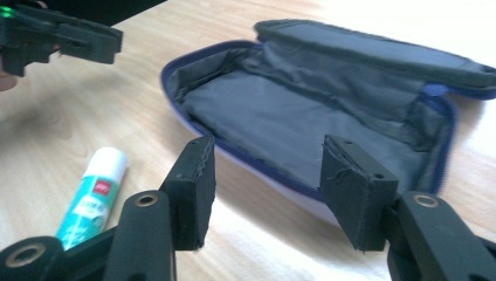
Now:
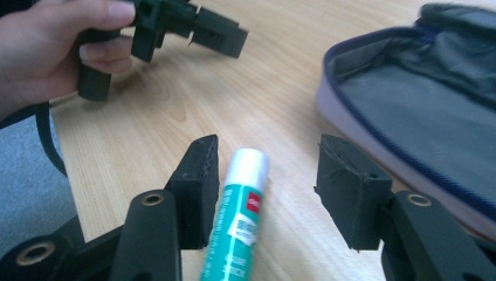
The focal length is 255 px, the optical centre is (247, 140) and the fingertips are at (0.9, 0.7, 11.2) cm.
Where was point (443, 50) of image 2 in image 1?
[269, 55]
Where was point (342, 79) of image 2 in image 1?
[194, 85]
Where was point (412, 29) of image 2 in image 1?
[245, 41]
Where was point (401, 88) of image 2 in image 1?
[241, 86]
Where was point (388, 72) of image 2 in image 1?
[234, 75]
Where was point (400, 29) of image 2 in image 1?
[234, 42]
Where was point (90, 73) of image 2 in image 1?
out of view
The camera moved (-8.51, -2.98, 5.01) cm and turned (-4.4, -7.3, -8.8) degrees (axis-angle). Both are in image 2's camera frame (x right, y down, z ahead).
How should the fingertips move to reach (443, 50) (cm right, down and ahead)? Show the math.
In image 1: (269, 55)
Lens distortion: small
With the camera's turn undone = (269, 55) rotated by (4.4, 7.3, 8.8) degrees = (318, 38)
Disparity in x = 318 - 443 = -125 px
Pixels from centre = 318 - 247 = 71 px
Depth = (focal length × move right - pixels from centre × move ahead) / disparity = (255 × (-8.51) - 71 × 5.01) / (-125) = (-2170.05 - 355.71) / (-125) = -2525.76 / (-125) = 20.2 cm
Right of the camera ≈ 15.7 cm
Down from the camera ≈ -7.1 cm
Offset = (right, down, depth) - fingertips = (15.7, -7.1, 20.2) - (0.9, 0.7, 11.2) = (14.8, -7.8, 9.0) cm
Between the fingers? no
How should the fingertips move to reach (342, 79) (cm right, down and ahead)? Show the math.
In image 1: (194, 85)
Lens distortion: small
With the camera's turn undone = (194, 85) rotated by (4.4, 7.3, 8.8) degrees = (237, 60)
Disparity in x = 237 - 342 = -105 px
Pixels from centre = 237 - 247 = -10 px
Depth = (focal length × move right - pixels from centre × move ahead) / disparity = (255 × (-8.51) - (-10) × 5.01) / (-105) = (-2170.05 - (-50.1)) / (-105) = -2119.95 / (-105) = 20.2 cm
Right of the camera = (x - centre x) × depth / focal length = (342 - 247) × 20.2 / 255 = 7.5 cm
Down from the camera = (y - centre y) × depth / focal length = (79 - 140) × 20.2 / 255 = -4.8 cm
Offset = (right, down, depth) - fingertips = (7.5, -4.8, 20.2) - (0.9, 0.7, 11.2) = (6.6, -5.5, 9.0) cm
Between the fingers? no
